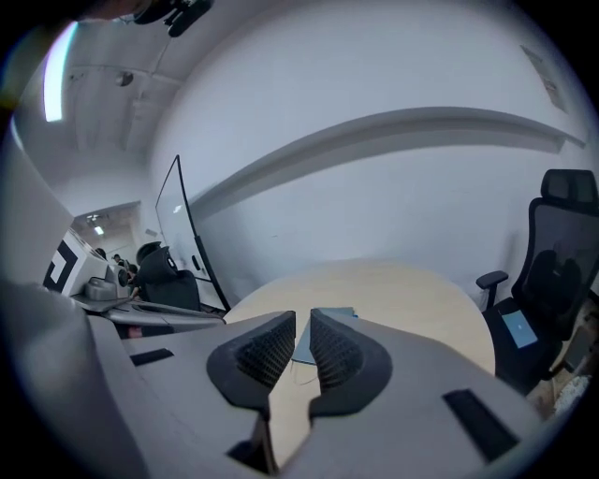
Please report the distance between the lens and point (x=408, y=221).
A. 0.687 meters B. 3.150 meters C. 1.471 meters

A

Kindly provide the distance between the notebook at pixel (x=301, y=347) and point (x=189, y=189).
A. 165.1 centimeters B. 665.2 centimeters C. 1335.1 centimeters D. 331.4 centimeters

A

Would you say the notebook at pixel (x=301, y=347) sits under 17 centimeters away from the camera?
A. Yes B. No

B

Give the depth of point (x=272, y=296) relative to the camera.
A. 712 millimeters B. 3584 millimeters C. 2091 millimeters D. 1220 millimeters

A

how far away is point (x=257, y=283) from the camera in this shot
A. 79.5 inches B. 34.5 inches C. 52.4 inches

C

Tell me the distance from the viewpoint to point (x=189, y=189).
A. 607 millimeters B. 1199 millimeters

B

